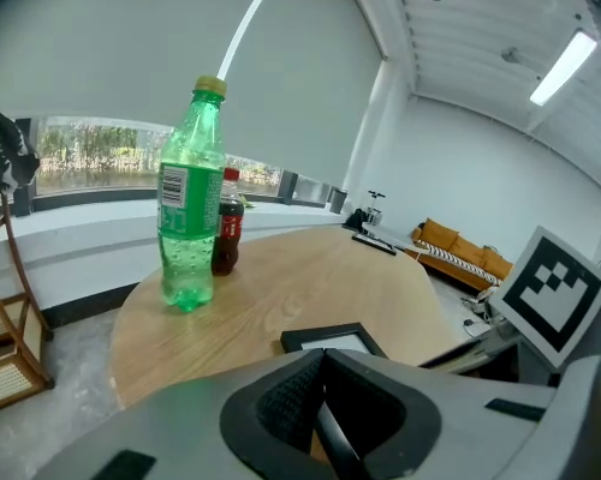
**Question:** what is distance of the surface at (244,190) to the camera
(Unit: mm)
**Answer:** 1430mm

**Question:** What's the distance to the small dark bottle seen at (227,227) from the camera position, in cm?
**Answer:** 25.2cm

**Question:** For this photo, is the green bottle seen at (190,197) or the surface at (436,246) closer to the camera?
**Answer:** the green bottle seen at (190,197)

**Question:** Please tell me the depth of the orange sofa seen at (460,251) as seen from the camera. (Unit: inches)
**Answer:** 87.5in

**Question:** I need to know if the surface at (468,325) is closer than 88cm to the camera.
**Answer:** no

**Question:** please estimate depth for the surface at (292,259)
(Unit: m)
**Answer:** 0.414m

